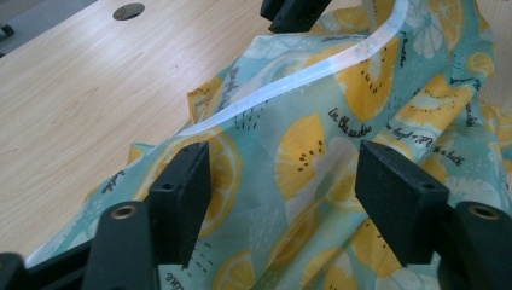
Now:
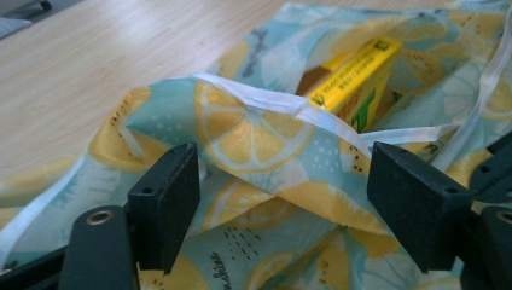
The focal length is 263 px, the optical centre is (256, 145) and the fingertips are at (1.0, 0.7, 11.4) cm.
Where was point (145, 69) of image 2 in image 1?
[120, 99]
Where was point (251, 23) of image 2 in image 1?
[224, 40]
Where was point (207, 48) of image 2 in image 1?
[182, 71]
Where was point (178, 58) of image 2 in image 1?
[153, 84]
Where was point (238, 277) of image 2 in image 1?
out of view
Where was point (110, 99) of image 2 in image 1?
[86, 135]
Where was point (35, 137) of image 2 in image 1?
[10, 184]
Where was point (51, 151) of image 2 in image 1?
[29, 198]
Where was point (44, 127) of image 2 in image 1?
[18, 172]
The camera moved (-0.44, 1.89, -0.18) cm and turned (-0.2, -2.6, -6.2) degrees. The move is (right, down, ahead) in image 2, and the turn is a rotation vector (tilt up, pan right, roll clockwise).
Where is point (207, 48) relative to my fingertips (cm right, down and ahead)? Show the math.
Match in image 1: (182, 71)
Lens distortion: small
Corrected for the turn = (182, 71) rotated by (0.2, 2.6, 6.2) degrees = (203, 64)
Disparity in y = 64 - 48 = 16 px
Pixels from centre = 64 - 145 = -81 px
Depth = (focal length * move down - pixels from centre * move ahead) / disparity = (263 * 1.89 - (-81) * (-0.18)) / 16 = (497.07 - 14.58) / 16 = 482.49 / 16 = 30.2 cm
Right of the camera = (x - centre x) * depth / focal length = (207 - 256) * 30.2 / 263 = -5.6 cm
Down from the camera = (y - centre y) * depth / focal length = (48 - 145) * 30.2 / 263 = -11.1 cm
From the fingertips = (right, down, depth) - fingertips = (-5.6, -11.1, 30.2) - (1.0, 0.7, 11.4) = (-6.6, -11.8, 18.8) cm
Between the fingers? no
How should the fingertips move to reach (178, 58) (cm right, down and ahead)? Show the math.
Match in image 1: (153, 84)
Lens distortion: small
Corrected for the turn = (153, 84) rotated by (0.2, 2.6, 6.2) degrees = (174, 74)
Disparity in y = 74 - 58 = 16 px
Pixels from centre = 74 - 145 = -71 px
Depth = (focal length * move down - pixels from centre * move ahead) / disparity = (263 * 1.89 - (-71) * (-0.18)) / 16 = (497.07 - 12.78) / 16 = 484.29 / 16 = 30.3 cm
Right of the camera = (x - centre x) * depth / focal length = (178 - 256) * 30.3 / 263 = -9.0 cm
Down from the camera = (y - centre y) * depth / focal length = (58 - 145) * 30.3 / 263 = -10.0 cm
From the fingertips = (right, down, depth) - fingertips = (-9.0, -10.0, 30.3) - (1.0, 0.7, 11.4) = (-10.0, -10.7, 18.9) cm
Between the fingers? no
